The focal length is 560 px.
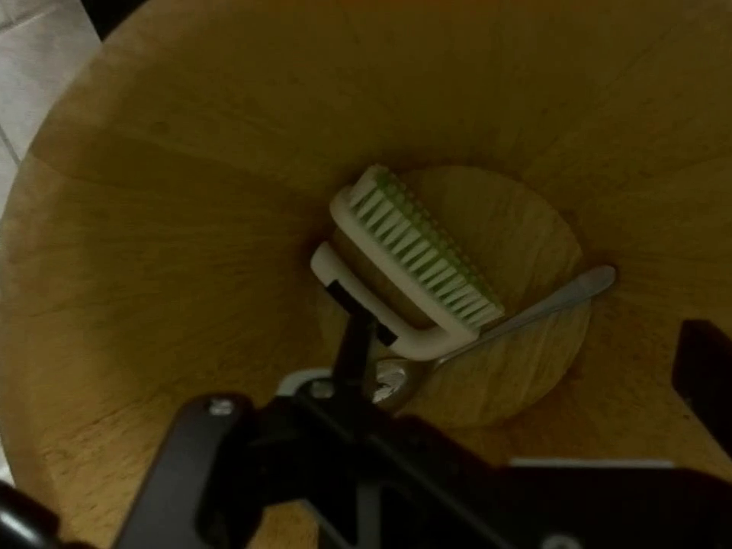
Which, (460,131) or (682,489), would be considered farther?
(460,131)

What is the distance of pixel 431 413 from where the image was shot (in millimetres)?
328

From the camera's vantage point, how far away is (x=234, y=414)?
107 millimetres

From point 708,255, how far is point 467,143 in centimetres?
11.8

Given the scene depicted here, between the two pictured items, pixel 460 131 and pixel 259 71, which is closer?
pixel 259 71

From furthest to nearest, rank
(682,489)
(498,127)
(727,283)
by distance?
1. (498,127)
2. (727,283)
3. (682,489)

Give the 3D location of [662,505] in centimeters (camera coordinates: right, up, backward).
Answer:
(4.6, -3.6, -8.3)

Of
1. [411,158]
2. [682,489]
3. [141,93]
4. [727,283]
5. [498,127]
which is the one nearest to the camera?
[682,489]

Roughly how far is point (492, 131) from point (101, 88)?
156 millimetres

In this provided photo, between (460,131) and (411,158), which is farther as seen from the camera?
(411,158)

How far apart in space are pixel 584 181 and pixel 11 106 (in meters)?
1.170

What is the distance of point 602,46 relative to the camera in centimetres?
16.9

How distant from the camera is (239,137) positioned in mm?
212

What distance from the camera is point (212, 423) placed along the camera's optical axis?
0.345 ft

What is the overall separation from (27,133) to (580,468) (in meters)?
1.257

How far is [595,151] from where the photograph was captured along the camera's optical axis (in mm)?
227

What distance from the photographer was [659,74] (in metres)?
0.168

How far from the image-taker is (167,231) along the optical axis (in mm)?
221

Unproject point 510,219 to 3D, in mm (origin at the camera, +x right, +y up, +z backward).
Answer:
(77, 30, -293)

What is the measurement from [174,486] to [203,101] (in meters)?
0.134

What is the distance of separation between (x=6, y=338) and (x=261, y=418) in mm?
123

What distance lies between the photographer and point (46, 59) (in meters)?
1.072

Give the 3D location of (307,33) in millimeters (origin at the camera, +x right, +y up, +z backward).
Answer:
(-18, 74, -176)
